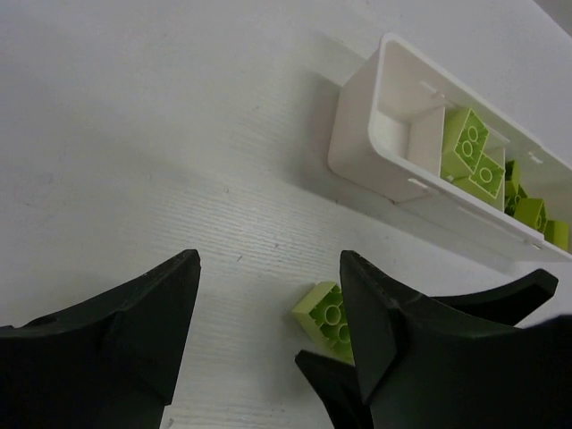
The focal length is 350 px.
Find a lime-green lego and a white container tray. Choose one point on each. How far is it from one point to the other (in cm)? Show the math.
Lime-green lego: at (466, 133), depth: about 28.6 cm
White container tray: at (409, 88), depth: about 28.3 cm
Difference in the image plane: about 5.9 cm
Depth difference = 28.6 - 28.3 = 0.3 cm
Distance = sqrt(difference in the image plane^2 + depth difference^2) = sqrt(5.9^2 + 0.3^2) = 5.9 cm
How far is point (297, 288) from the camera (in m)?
0.245
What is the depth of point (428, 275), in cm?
31.0
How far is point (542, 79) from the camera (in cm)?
48.3
